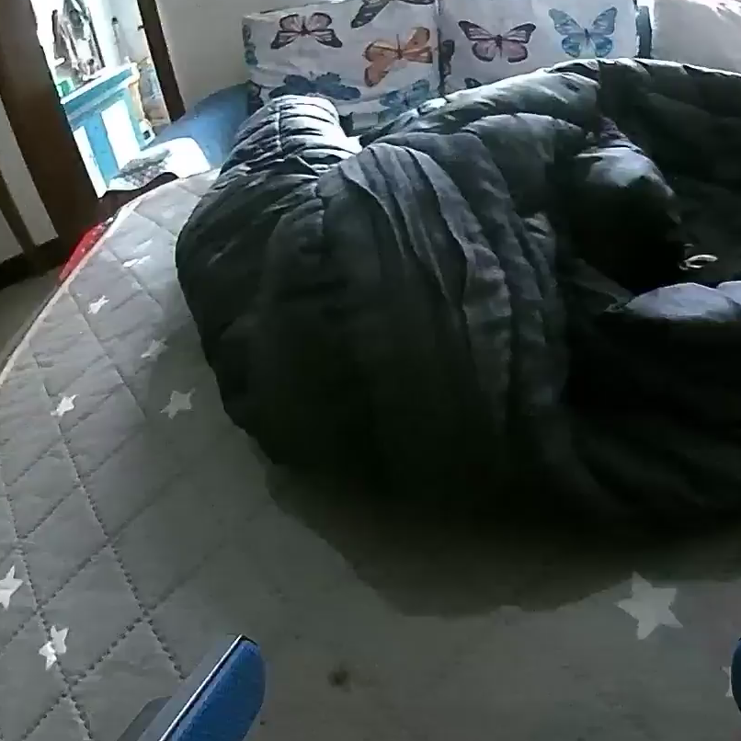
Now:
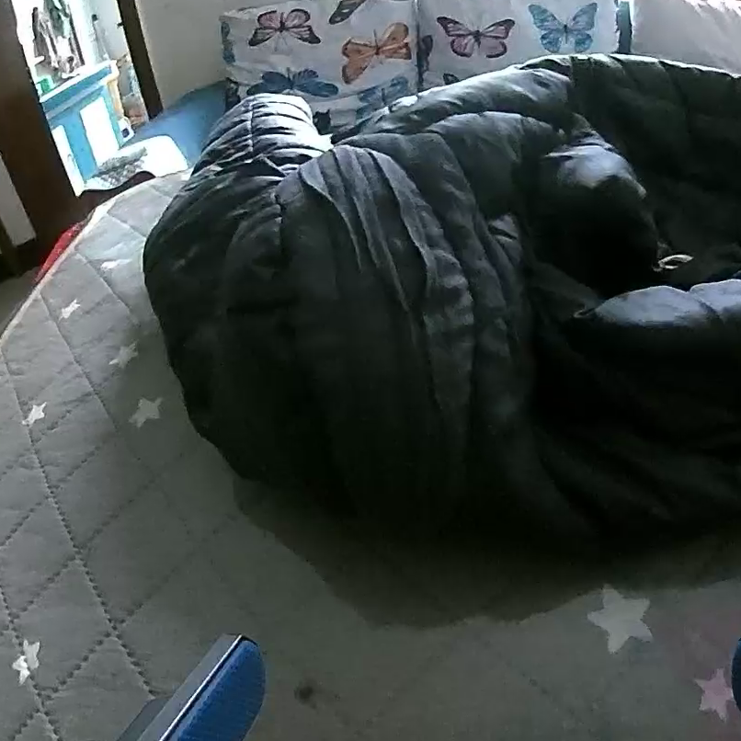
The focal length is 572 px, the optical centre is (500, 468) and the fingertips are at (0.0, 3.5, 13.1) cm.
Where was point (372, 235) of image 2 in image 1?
[413, 229]
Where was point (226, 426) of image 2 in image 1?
[263, 412]
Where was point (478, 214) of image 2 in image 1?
[514, 212]
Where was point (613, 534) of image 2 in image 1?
[650, 519]
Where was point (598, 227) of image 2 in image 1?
[627, 225]
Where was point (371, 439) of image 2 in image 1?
[412, 425]
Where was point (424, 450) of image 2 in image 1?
[465, 434]
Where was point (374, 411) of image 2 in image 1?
[418, 394]
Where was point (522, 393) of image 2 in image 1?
[558, 383]
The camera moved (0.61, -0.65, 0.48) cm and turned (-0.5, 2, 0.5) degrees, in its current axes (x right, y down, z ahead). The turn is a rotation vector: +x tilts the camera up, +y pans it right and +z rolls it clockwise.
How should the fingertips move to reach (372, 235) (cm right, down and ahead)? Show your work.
Match in image 1: (413, 229)
Lens distortion: too large to triangulate
Estimated depth ≈ 17.5 cm
Right of the camera ≈ -4.2 cm
Down from the camera ≈ -7.8 cm
From the fingertips = (right, down, depth) − fingertips = (-4.2, -7.8, 17.5) − (0.0, 3.5, 13.1) = (-4.2, -11.3, 4.4) cm
Would closing now pinch that exact spot? no
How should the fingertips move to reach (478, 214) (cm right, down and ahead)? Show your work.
Match in image 1: (514, 212)
Lens distortion: too large to triangulate
Estimated depth ≈ 20.4 cm
Right of the camera ≈ -0.8 cm
Down from the camera ≈ -9.8 cm
From the fingertips = (right, down, depth) − fingertips = (-0.8, -9.8, 20.4) − (0.0, 3.5, 13.1) = (-0.8, -13.3, 7.3) cm
Would closing now pinch that exact spot? no
